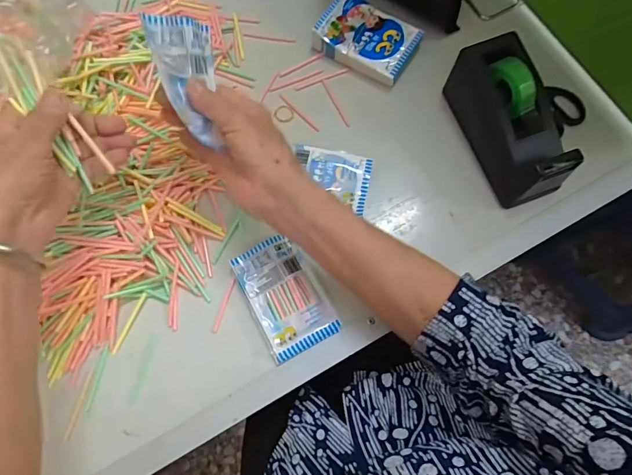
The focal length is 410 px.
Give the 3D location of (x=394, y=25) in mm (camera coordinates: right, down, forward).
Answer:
(87, -235, 456)

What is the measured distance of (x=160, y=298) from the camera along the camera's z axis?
0.40 meters

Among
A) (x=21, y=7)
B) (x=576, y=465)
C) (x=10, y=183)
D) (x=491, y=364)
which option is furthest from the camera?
(x=21, y=7)

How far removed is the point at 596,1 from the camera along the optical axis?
26.46 inches

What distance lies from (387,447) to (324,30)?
42.1cm

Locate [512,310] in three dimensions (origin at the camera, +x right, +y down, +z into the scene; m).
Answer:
(0.150, 0.056, 0.314)

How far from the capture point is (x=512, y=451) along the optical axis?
0.934ft

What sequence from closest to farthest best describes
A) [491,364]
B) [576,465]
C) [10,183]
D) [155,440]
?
1. [576,465]
2. [10,183]
3. [491,364]
4. [155,440]

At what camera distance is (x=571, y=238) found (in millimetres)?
1069

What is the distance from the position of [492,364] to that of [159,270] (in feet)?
1.01

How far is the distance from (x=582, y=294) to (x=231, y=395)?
100.8cm

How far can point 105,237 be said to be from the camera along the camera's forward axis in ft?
1.30

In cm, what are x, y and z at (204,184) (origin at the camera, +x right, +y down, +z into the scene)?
(-11.6, -5.5, 42.8)

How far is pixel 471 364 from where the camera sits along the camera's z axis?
305 mm

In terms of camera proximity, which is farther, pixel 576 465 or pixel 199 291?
pixel 199 291

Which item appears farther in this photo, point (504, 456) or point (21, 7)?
point (21, 7)

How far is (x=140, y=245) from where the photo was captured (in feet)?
1.31

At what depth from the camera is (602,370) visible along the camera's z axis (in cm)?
102.5

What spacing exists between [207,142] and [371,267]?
0.16m

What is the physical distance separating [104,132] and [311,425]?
0.34 meters

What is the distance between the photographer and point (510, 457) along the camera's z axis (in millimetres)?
281

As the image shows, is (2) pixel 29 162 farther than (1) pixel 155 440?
No

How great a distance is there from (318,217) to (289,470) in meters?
0.26
